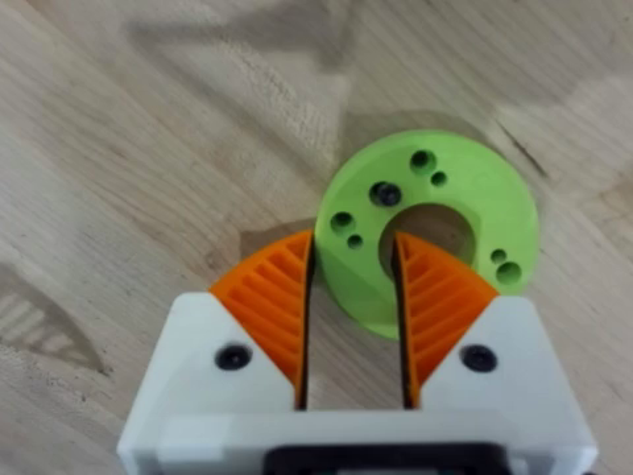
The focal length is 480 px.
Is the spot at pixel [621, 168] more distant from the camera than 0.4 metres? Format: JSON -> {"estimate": false}
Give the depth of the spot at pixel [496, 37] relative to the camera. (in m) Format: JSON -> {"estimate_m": 0.174}
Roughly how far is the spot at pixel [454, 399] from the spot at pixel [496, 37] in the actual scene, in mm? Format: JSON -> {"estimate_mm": 133}
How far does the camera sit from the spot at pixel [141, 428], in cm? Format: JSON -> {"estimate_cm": 10.7}
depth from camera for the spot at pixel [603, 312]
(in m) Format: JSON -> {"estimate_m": 0.210}
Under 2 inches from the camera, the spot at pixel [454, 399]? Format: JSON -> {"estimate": false}
